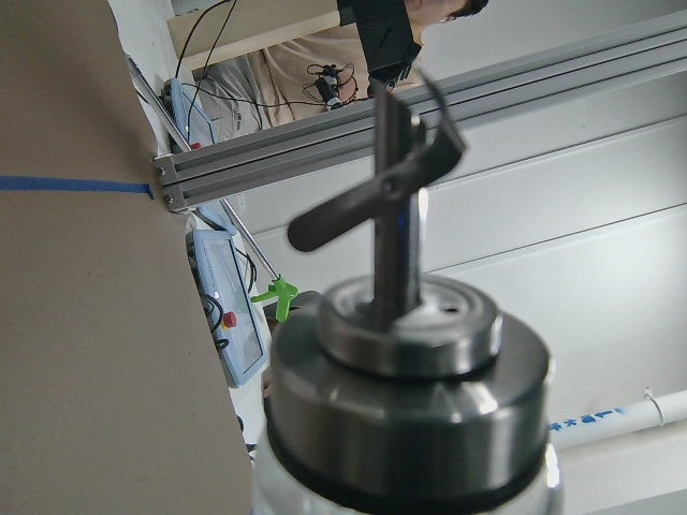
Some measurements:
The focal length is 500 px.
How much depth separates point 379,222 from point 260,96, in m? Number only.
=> 1.403
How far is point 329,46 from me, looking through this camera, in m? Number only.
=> 1.652
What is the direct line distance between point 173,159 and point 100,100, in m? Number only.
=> 0.100
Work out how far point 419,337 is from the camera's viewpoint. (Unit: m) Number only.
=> 0.156
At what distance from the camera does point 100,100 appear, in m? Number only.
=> 0.492
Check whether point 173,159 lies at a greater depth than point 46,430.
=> Yes
